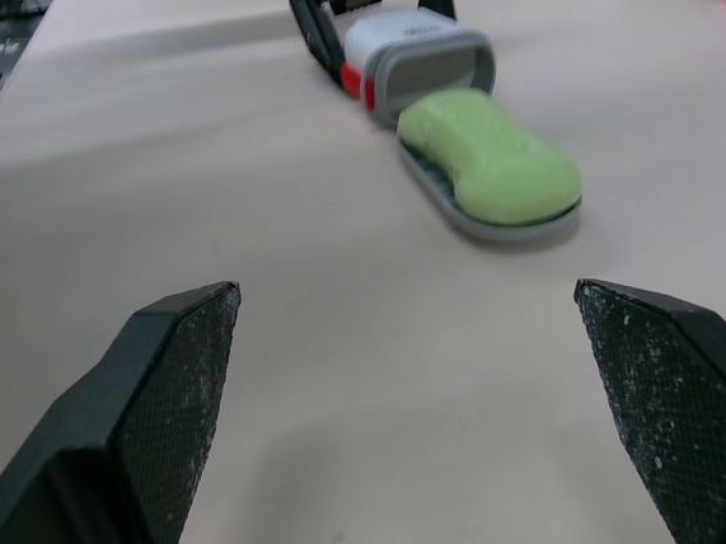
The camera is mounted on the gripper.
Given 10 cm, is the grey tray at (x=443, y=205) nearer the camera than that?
no
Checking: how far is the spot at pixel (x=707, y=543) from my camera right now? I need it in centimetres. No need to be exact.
The camera is 7 cm from the spot at pixel (x=707, y=543).
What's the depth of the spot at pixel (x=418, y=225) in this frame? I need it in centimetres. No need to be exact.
It's roughly 21 cm from the lens.
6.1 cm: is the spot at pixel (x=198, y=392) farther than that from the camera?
yes
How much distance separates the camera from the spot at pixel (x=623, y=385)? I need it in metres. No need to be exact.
Roughly 0.09 m.
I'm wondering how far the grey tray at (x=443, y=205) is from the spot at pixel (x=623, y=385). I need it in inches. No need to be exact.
Approximately 5 in.
